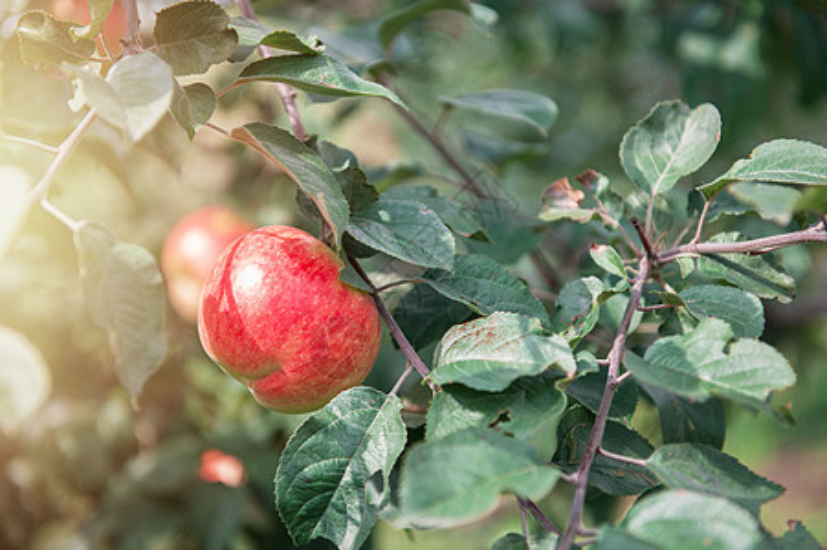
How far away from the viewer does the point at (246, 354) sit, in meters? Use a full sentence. In camera coordinates, the point at (246, 354) has a depth of 0.491 m.
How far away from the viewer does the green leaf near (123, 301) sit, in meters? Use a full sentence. In camera coordinates, the green leaf near (123, 301) has a depth of 0.443 m.
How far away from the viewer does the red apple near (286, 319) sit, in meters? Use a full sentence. In camera coordinates, the red apple near (286, 319) has a depth of 0.488 m.
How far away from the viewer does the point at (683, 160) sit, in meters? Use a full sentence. In camera coordinates, the point at (683, 160) has a depth of 0.520 m.
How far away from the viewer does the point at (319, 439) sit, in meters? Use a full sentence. In camera coordinates, the point at (319, 439) has a depth of 0.459 m.
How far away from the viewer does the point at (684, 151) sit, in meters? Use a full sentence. In camera coordinates, the point at (684, 151) has a depth of 0.523 m.
